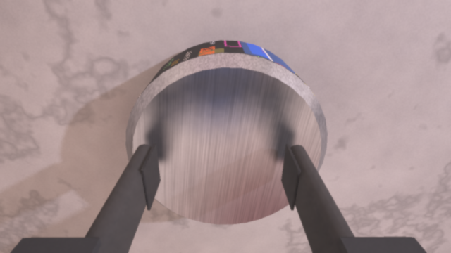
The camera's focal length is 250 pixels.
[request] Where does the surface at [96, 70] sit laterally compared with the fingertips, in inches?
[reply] left 2.3
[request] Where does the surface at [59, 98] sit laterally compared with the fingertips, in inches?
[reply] left 3.2
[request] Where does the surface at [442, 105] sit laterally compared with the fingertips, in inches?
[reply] right 4.6
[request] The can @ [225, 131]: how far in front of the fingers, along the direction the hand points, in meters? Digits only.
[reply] 0.005
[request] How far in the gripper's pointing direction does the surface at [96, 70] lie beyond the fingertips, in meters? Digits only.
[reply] 0.039
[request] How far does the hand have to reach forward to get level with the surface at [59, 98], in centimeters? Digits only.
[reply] 3.9
